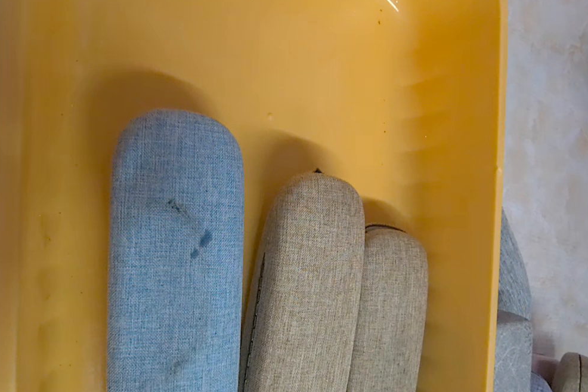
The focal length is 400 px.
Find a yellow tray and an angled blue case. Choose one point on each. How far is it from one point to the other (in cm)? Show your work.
Yellow tray: pixel (293, 3), depth ≈ 23.5 cm
Angled blue case: pixel (178, 160), depth ≈ 17.1 cm
Gap in the image plane ≈ 10.7 cm
Depth gap = 23.5 - 17.1 = 6.4 cm
Distance = √(gap in the image plane² + depth gap²) = √(10.7² + 6.4²) = 12.5 cm
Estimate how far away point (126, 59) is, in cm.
19.2
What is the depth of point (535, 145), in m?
0.383
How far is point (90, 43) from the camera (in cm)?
18.4
